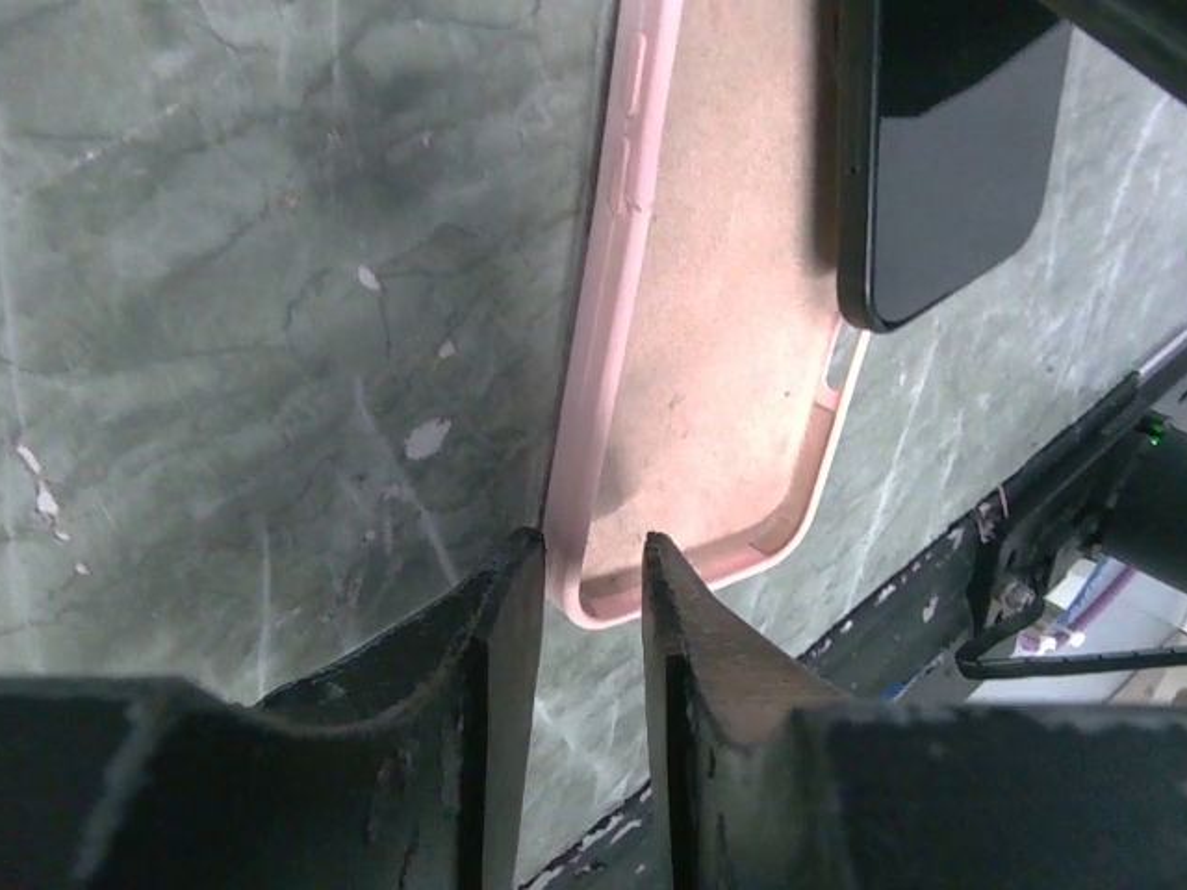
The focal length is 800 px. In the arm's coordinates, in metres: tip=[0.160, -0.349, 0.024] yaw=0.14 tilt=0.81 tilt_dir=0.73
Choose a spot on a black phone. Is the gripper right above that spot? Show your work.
Black phone: at (924, 180)
Going straight down, the gripper lands at: (580, 536)
Gap right in the image ≈ 0.079 m
Gap up in the image ≈ 0.060 m
Image right, in the arm's axes = (cos(yaw), sin(yaw)) = (cos(0.14), sin(0.14)) = (0.990, 0.140)
Image up, in the arm's axes = (-sin(yaw), cos(yaw)) = (-0.140, 0.990)
Move = gap right · image right + gap up · image up = 0.079 · (0.990, 0.140) + 0.060 · (-0.140, 0.990) = (0.070, 0.070) m
New position = tip + move = (0.160, -0.349) + (0.070, 0.070) = (0.230, -0.279) m
Length of the move = √(0.070² + 0.070²) = 0.099 m
Lined up (within 0.02 m)? 0.099 ≥ 0.02, so no
